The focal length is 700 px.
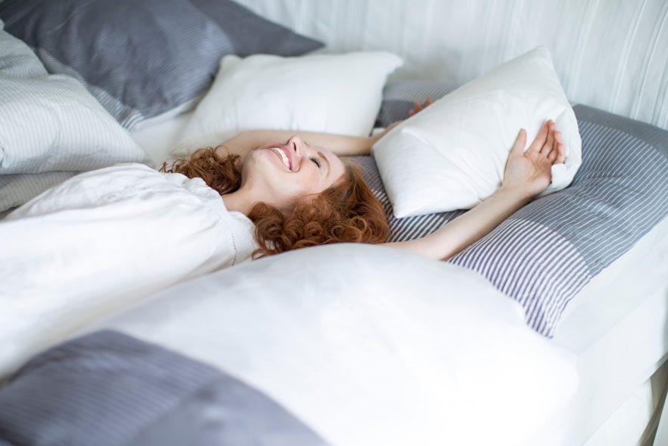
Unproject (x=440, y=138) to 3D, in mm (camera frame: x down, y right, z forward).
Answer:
(-176, 222, 1458)

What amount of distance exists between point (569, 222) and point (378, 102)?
2.53 ft

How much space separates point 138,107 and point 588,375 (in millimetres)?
1322

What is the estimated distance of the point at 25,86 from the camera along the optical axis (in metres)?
1.50

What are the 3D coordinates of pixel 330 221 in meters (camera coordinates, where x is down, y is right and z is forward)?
(0.00, -0.01, 1.40)

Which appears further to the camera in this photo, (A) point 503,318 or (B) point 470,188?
(B) point 470,188

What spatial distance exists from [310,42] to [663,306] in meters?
1.32

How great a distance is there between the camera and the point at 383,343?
87cm

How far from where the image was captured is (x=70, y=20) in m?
2.01

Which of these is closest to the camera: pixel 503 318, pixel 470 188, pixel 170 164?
pixel 503 318

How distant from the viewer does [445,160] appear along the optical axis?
1.43 m

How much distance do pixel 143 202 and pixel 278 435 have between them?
597 mm

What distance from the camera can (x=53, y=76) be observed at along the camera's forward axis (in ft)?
5.67

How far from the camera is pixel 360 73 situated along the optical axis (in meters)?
1.84

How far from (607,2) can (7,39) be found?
4.93ft

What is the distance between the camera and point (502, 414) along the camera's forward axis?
908mm

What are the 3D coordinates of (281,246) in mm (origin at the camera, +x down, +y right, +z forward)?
(44, -101, 1337)

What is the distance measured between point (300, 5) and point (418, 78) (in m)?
0.49

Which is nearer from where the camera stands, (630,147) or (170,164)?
(630,147)

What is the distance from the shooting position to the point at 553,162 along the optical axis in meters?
1.41

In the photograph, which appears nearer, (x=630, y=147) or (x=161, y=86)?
(x=630, y=147)

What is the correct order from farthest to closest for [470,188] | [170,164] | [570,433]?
[170,164] → [470,188] → [570,433]

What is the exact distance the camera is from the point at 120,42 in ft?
6.47
